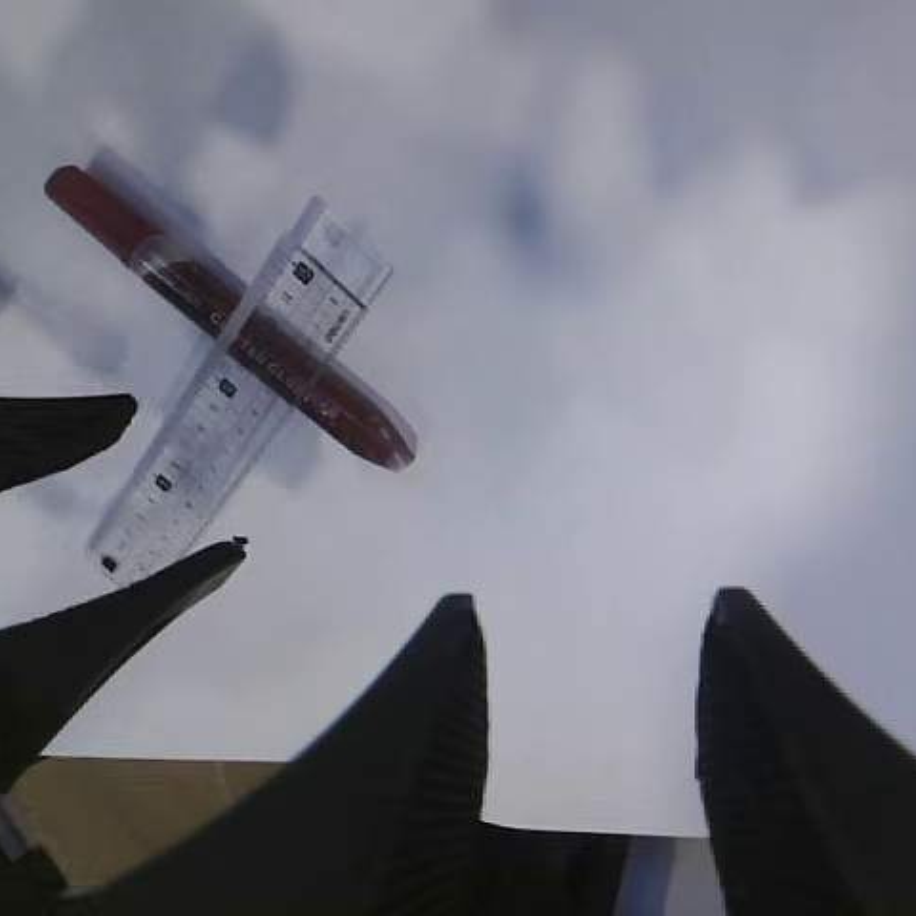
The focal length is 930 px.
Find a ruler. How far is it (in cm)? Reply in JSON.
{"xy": [317, 285], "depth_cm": 25.0}
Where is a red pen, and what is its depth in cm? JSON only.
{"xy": [344, 405], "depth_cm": 27.2}
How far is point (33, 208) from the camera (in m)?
0.290
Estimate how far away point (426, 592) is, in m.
0.300
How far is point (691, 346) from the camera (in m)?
0.248
